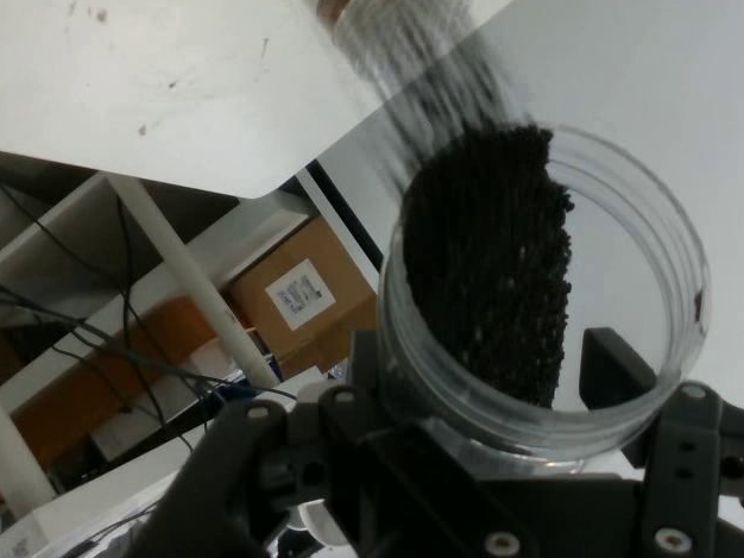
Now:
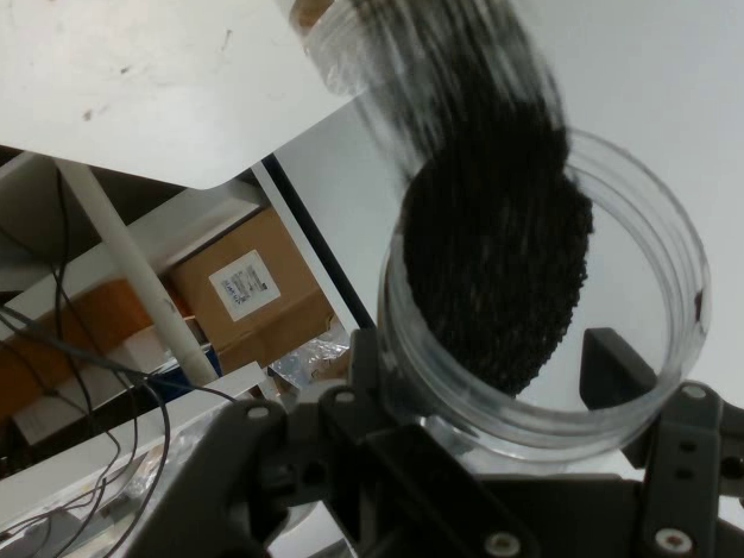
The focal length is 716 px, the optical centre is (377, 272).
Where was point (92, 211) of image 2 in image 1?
[152, 232]
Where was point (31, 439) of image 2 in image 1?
[109, 456]
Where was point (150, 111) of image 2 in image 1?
[198, 123]
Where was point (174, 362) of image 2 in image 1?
[239, 373]
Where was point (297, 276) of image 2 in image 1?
[350, 282]
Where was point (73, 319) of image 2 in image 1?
[144, 337]
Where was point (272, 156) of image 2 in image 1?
[316, 162]
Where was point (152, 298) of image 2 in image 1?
[214, 310]
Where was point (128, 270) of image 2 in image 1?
[189, 285]
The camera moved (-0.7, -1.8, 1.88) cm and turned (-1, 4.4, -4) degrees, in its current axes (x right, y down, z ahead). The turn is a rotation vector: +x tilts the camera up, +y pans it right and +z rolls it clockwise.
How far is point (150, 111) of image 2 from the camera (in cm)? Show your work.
In image 1: (198, 123)
Lens distortion: small
Without the rotation = (198, 123) rotated by (1, -4.4, 4) degrees = (149, 92)
Shift in y = 92 - 111 = -19 px
Pixels from centre = 92 - 272 = -180 px
Depth = (focal length * move down - pixels from centre * move ahead) / shift = (716 * (-1.8) - (-180) * 1.88) / (-19) = (-1288.8 - (-338.4)) / (-19) = -950.4 / (-19) = 50.0 cm
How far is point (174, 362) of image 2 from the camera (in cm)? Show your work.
In image 1: (239, 373)
Lens distortion: small
Without the rotation = (239, 373) rotated by (1, -4.4, 4) degrees = (175, 350)
Shift in y = 350 - 362 = -12 px
Pixels from centre = 350 - 272 = 78 px
Depth = (focal length * move down - pixels from centre * move ahead) / shift = (716 * (-1.8) - 78 * 1.88) / (-12) = (-1288.8 - 146.64) / (-12) = -1435.44 / (-12) = 119.6 cm
